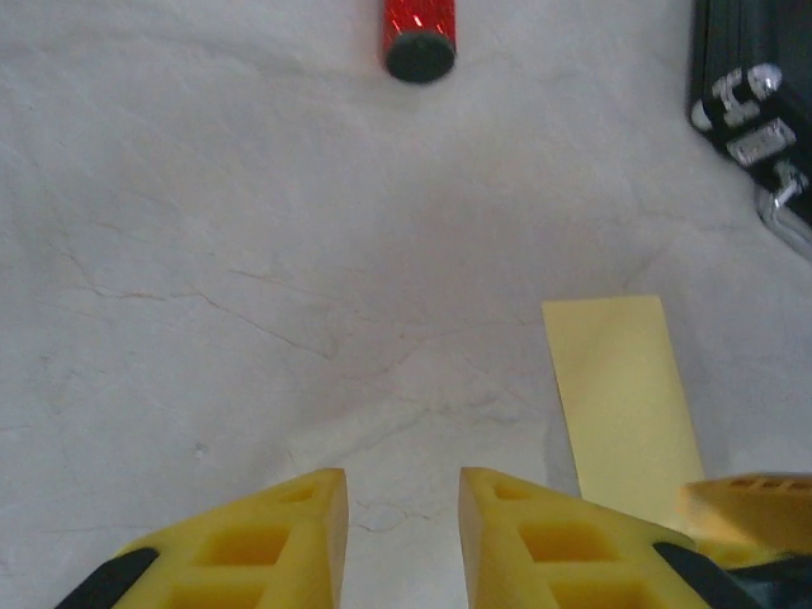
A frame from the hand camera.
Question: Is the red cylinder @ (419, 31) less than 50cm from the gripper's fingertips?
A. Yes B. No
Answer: A

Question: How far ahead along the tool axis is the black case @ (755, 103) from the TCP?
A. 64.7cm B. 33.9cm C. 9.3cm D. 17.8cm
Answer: B

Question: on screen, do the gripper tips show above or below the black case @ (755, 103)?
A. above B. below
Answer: B

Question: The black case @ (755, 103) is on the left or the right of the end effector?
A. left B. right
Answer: B

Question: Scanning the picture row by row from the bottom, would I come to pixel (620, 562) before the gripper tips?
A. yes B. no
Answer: A

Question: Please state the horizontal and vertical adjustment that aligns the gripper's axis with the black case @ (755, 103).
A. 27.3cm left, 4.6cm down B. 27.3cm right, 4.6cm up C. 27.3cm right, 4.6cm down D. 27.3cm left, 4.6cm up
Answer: B

